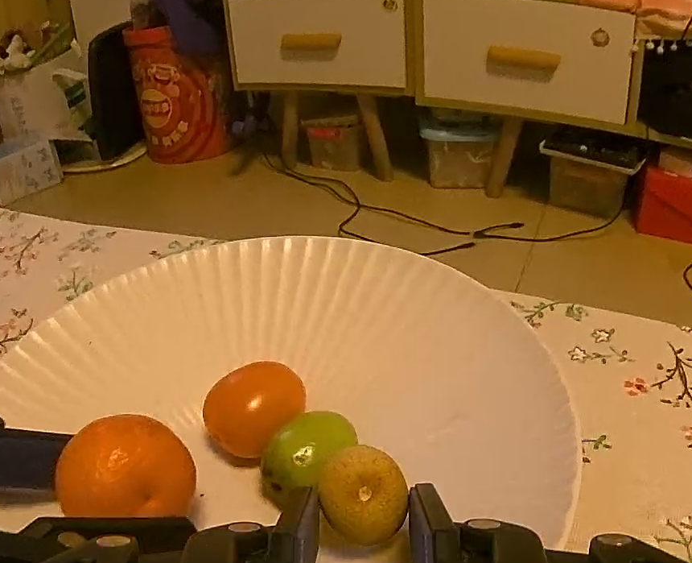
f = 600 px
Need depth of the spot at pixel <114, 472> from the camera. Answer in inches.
5.8 in.
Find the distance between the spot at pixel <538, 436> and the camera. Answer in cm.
16.6 cm.
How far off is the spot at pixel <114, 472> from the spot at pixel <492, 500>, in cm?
10.6 cm.
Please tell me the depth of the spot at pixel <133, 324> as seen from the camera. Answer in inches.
9.4 in.
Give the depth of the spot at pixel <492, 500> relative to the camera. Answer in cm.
15.7 cm.
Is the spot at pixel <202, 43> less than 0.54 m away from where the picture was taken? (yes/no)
No.
